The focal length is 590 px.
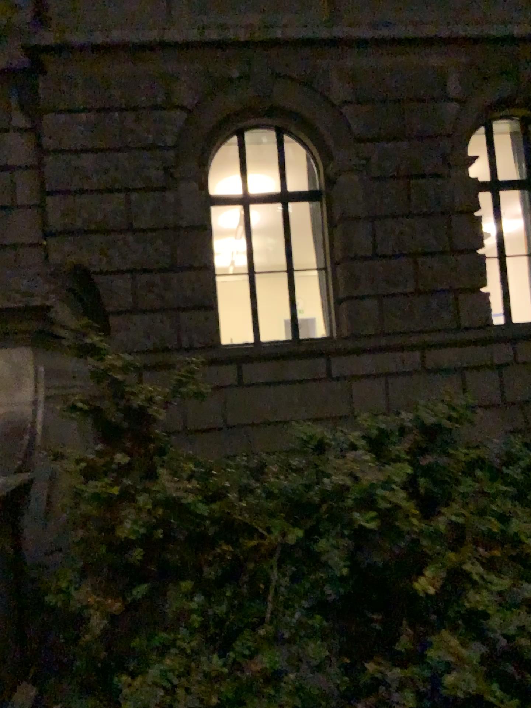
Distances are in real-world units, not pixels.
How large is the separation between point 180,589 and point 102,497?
1.29ft

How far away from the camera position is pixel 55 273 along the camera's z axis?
11.4ft

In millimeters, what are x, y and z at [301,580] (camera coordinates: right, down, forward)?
(119, 750, 1891)

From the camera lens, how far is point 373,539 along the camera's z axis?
53.3 inches

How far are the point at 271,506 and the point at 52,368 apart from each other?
2305 millimetres

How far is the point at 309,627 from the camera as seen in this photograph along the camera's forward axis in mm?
1688

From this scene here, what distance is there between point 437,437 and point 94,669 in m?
1.81

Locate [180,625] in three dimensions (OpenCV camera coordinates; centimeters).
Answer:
(-27, 88, 186)

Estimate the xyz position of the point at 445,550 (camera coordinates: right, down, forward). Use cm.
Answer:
(44, 50, 144)

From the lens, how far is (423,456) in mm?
1635

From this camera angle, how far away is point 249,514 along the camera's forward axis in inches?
75.3

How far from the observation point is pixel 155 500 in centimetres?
176

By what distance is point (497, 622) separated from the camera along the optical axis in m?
1.22

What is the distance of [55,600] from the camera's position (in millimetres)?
2035

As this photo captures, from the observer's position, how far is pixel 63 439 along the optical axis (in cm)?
389
